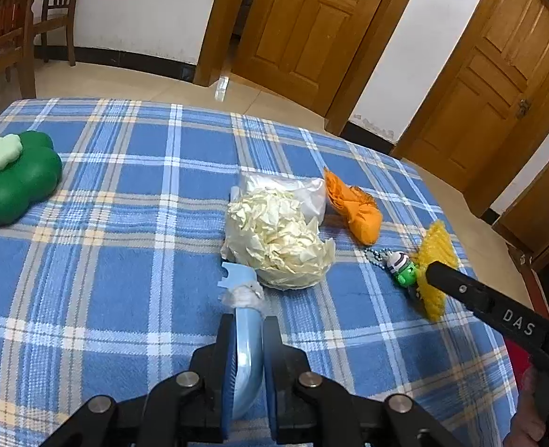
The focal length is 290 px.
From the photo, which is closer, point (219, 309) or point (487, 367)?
point (219, 309)

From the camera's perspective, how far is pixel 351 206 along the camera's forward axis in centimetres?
21.5

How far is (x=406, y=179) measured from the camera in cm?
36.9

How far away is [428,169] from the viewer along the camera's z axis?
6.572 feet

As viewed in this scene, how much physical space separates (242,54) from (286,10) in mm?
473

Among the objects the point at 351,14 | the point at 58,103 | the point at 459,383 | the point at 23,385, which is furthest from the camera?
the point at 351,14

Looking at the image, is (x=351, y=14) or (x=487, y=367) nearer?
(x=487, y=367)

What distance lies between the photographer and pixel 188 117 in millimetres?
284

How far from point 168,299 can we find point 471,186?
2520 millimetres

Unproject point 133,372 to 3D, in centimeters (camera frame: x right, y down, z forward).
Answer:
(-6.9, 7.2, 11.6)

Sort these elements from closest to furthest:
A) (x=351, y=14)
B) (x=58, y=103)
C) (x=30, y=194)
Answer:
(x=30, y=194), (x=58, y=103), (x=351, y=14)

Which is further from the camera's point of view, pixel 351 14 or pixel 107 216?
pixel 351 14

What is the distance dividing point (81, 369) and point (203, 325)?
71 millimetres

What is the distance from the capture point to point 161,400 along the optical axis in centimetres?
5.9

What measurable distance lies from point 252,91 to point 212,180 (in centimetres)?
181.0

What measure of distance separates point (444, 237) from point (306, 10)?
6.192 ft

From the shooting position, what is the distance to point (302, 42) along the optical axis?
164.7 cm

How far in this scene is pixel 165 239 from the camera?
17.6 centimetres

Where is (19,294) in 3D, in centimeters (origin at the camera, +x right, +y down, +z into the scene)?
(-14.4, 3.7, 11.3)

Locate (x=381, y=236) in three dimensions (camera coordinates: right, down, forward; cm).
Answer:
(10.0, 1.1, 25.6)

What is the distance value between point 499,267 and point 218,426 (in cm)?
220.0

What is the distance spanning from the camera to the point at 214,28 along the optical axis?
1.41 metres

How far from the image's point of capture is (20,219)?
140mm
